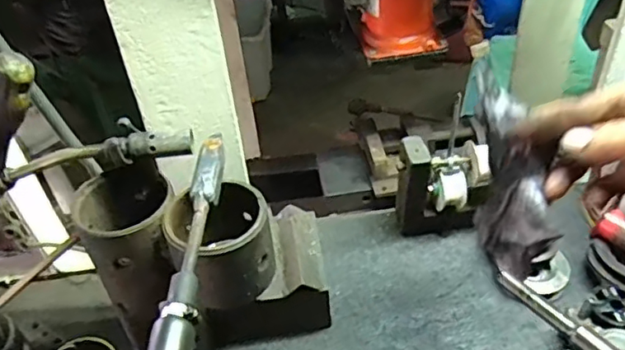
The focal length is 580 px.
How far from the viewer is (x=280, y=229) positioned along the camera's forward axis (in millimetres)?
675

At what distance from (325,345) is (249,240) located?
0.229m

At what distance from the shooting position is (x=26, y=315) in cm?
70.6

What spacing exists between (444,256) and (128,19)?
483 mm

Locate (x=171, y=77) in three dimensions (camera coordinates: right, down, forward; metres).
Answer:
(-0.185, -0.127, 0.762)

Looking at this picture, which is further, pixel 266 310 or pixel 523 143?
pixel 266 310

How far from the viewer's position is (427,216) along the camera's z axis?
0.734 meters

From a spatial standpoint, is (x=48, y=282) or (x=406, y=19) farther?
(x=406, y=19)

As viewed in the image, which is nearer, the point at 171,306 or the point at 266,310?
the point at 171,306

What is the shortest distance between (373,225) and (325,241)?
7.2 cm

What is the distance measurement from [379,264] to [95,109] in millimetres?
1564

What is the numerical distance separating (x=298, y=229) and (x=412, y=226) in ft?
0.551

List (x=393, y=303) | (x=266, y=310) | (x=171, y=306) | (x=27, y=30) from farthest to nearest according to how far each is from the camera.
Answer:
1. (x=27, y=30)
2. (x=393, y=303)
3. (x=266, y=310)
4. (x=171, y=306)

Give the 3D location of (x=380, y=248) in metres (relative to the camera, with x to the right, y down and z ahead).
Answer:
(0.087, 0.094, 0.746)

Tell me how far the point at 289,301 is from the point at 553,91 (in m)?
0.816

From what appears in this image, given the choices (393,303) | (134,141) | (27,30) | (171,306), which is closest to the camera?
(171,306)

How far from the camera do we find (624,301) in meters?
0.625

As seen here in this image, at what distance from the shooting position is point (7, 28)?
2189 mm

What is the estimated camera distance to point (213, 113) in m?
0.804

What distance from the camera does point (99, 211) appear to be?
0.557 meters

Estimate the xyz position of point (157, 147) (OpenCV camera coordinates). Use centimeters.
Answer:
(-14.0, -2.5, 52.6)

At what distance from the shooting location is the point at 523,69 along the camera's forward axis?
1.148 m

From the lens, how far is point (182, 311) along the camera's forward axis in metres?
0.412
